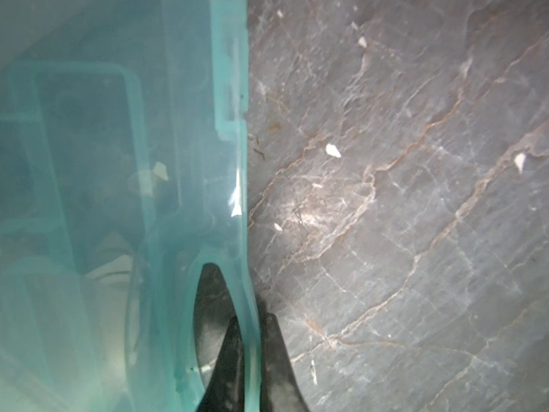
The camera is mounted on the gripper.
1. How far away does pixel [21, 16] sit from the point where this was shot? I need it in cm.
5.4 centimetres
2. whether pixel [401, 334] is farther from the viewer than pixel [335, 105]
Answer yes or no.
yes
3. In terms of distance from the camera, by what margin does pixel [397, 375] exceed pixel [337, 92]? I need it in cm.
4.6 centimetres
